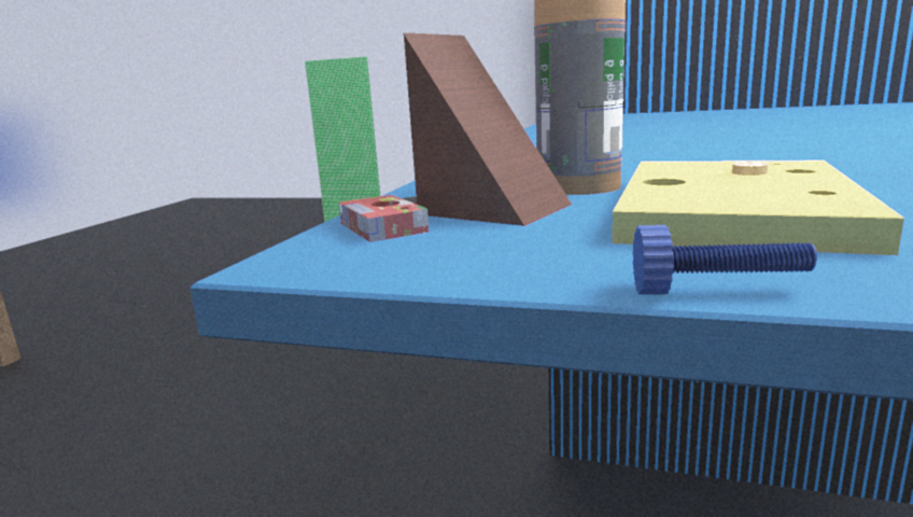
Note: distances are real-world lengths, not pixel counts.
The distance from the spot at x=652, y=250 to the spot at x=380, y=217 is 17.5 cm.
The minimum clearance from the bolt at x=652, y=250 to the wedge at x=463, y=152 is 11.9 cm.
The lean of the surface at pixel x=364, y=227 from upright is 1°.
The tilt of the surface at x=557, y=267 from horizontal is 0°.
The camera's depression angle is 17°.
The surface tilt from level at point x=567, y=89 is 90°.
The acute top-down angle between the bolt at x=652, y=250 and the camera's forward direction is 82°.
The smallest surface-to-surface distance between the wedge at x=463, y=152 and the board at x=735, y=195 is 4.0 cm.
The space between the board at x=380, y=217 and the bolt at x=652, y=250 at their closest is 14.7 cm.
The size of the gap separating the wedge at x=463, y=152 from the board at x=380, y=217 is 1.4 cm.
